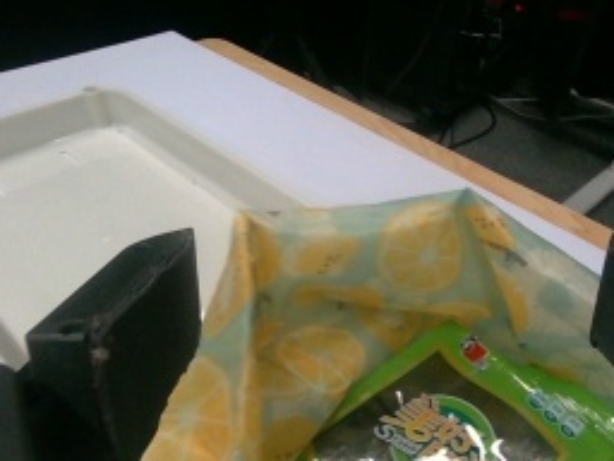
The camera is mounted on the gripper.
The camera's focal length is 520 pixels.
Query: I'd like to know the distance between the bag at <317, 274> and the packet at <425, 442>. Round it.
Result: approx 10 centimetres
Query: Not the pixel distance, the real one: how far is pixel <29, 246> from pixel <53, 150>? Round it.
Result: It comes to 13 centimetres.
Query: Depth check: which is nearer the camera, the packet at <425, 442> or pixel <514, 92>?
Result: That's the packet at <425, 442>.
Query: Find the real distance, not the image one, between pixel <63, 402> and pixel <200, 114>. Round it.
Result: ~50 centimetres
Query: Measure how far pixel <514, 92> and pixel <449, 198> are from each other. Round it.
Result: 196 centimetres or so.
